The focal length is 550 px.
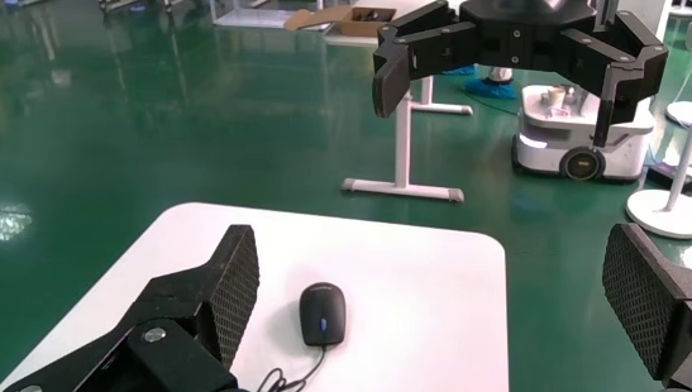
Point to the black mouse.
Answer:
(321,311)

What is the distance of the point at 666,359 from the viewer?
117mm

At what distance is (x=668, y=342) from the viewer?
0.115m

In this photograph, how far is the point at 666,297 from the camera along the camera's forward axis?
115 mm

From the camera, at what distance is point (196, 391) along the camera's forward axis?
92mm

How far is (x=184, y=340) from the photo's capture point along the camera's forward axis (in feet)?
0.349

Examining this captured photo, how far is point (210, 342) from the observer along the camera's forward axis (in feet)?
0.411
